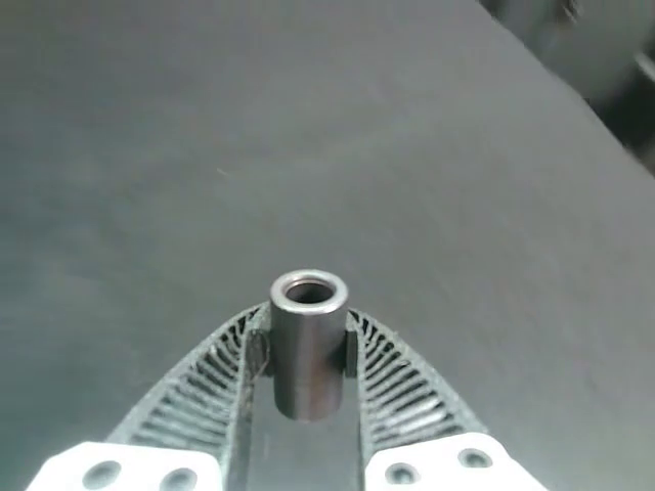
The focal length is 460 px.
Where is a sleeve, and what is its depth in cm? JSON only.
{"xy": [307, 316], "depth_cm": 11.3}
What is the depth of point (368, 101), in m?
0.318
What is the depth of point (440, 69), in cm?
36.6
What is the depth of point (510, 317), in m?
0.263
